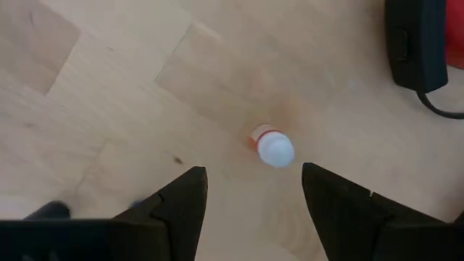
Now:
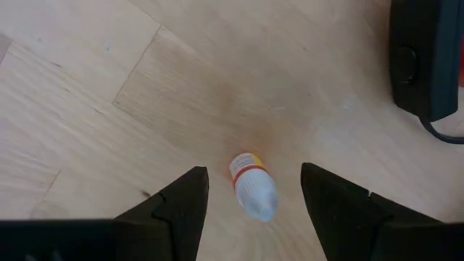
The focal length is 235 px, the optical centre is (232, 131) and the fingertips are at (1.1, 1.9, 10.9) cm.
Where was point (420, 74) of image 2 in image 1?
[412, 51]
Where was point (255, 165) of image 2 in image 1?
[272, 129]
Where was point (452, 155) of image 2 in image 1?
[452, 130]
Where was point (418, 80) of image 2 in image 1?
[411, 57]
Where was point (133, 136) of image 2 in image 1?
[170, 108]
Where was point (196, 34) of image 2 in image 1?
[224, 27]
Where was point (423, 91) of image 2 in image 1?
[416, 64]
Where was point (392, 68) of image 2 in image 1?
[389, 50]
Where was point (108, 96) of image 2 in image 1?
[151, 75]
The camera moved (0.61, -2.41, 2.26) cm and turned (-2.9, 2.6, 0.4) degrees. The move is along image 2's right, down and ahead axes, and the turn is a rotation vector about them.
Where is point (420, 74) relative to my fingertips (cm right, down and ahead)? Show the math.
Same point in image 1: (412, 51)
Lens distortion: small
Corrected for the turn = (412, 51) rotated by (2.9, -2.6, -0.4) degrees = (398, 39)
Parallax in y = 39 - 74 = -35 px
Pixels from centre = 39 - 131 = -92 px
Depth = (focal length * move down - pixels from centre * move ahead) / parallax = (235 * (-2.41) - (-92) * 2.26) / (-35) = (-566.35 - (-207.92)) / (-35) = -358.43 / (-35) = 10.2 cm
Right of the camera = (x - centre x) * depth / focal length = (420 - 232) * 10.2 / 235 = 8.2 cm
Down from the camera = (y - centre y) * depth / focal length = (74 - 131) * 10.2 / 235 = -2.5 cm
From the fingertips = (right, down, depth) - fingertips = (8.2, -2.5, 10.2) - (1.1, 1.9, 10.9) = (7.1, -4.4, -0.7) cm
Between the fingers? no
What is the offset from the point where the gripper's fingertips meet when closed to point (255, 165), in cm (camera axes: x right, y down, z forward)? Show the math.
Same point in image 1: (272, 129)
Lens distortion: small
Corrected for the turn = (272, 129) rotated by (2.9, -2.6, -0.4) degrees = (261, 117)
Parallax in y = 117 - 165 = -48 px
Pixels from centre = 117 - 131 = -14 px
Depth = (focal length * move down - pixels from centre * move ahead) / parallax = (235 * (-2.41) - (-14) * 2.26) / (-48) = (-566.35 - (-31.64)) / (-48) = -534.71 / (-48) = 11.1 cm
Right of the camera = (x - centre x) * depth / focal length = (255 - 232) * 11.1 / 235 = 1.1 cm
Down from the camera = (y - centre y) * depth / focal length = (165 - 131) * 11.1 / 235 = 1.6 cm
From the fingertips = (right, down, depth) - fingertips = (1.1, 1.6, 11.1) - (1.1, 1.9, 10.9) = (0.0, -0.3, 0.2) cm
Between the fingers? yes
